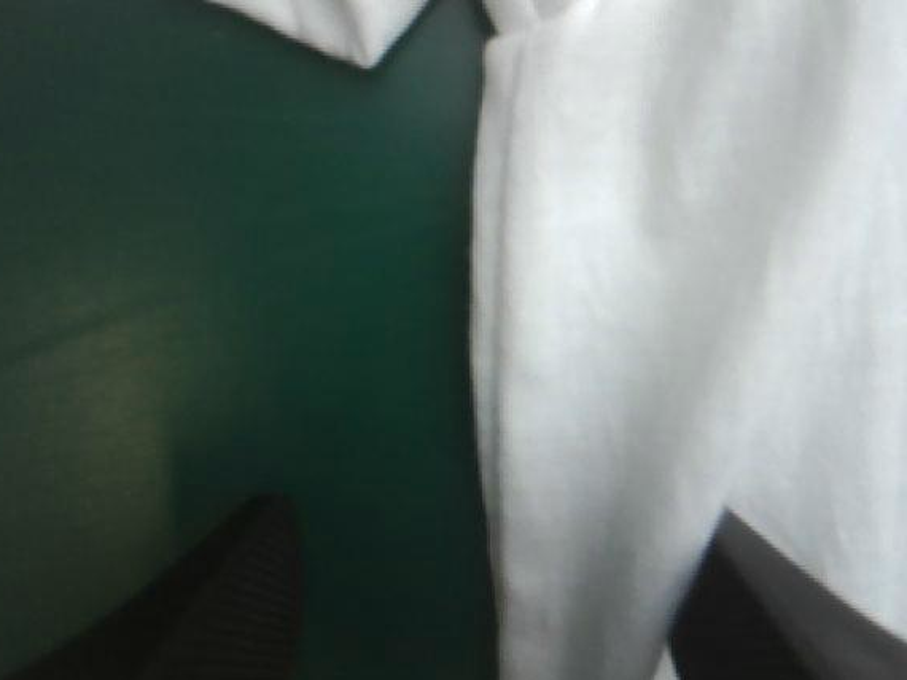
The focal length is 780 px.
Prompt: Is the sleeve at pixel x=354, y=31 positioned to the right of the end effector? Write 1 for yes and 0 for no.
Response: 0

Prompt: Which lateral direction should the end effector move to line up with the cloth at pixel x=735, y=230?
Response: Right.

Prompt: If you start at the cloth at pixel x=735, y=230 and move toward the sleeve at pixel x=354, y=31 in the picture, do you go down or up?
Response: Up.

